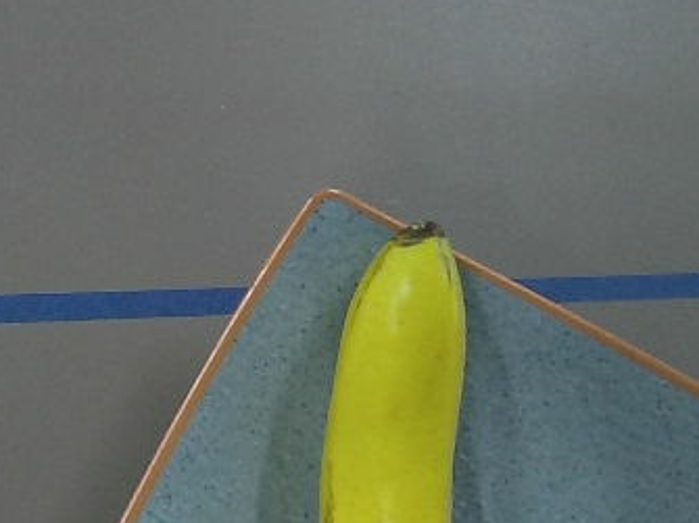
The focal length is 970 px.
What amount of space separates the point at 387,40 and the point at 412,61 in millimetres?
13

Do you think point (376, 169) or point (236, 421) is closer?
point (236, 421)

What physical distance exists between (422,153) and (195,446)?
16.3cm

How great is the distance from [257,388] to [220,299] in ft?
0.222

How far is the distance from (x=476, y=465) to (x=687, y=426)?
0.227 feet

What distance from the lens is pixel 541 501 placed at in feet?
1.030

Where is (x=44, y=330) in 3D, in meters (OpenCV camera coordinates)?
(-0.106, 0.024, 0.328)

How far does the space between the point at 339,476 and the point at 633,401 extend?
10.4 cm

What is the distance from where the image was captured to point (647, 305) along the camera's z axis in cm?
39.5

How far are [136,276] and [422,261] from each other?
0.112 meters

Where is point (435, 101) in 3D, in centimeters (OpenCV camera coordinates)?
(3.4, -6.4, 39.3)

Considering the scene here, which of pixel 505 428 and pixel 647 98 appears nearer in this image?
pixel 505 428

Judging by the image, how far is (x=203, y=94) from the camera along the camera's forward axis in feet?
1.203

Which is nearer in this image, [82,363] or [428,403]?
[428,403]

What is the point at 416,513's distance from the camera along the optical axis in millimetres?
275

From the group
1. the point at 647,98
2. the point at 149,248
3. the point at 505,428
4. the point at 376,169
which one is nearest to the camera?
the point at 505,428

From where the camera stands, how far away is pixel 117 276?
1.115 ft

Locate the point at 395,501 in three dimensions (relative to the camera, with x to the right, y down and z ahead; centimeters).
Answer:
(1.3, 6.8, 27.4)

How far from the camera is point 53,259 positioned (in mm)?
335

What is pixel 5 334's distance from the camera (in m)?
0.324

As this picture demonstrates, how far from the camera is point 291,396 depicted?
293 millimetres

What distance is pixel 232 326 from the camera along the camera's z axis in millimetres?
286

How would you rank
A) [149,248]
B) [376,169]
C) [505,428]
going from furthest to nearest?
[376,169] > [149,248] > [505,428]
